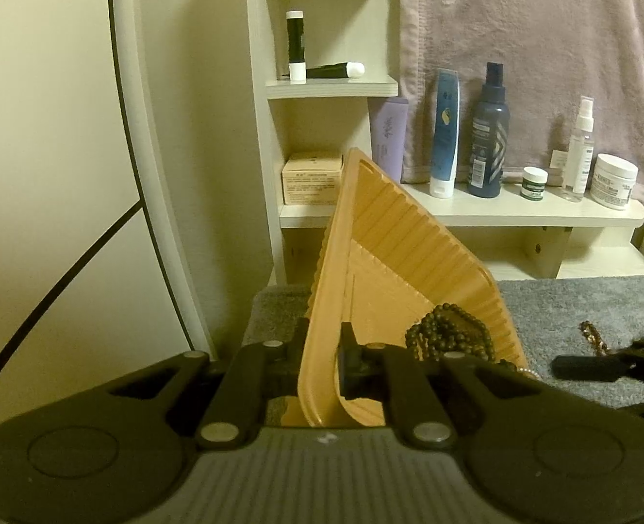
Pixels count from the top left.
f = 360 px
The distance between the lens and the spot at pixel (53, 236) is 0.251m.
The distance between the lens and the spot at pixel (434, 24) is 0.307m.
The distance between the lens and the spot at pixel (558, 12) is 0.274m.
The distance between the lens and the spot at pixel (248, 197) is 0.453m.
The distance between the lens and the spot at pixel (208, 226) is 0.478m.
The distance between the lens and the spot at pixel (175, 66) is 0.357m.
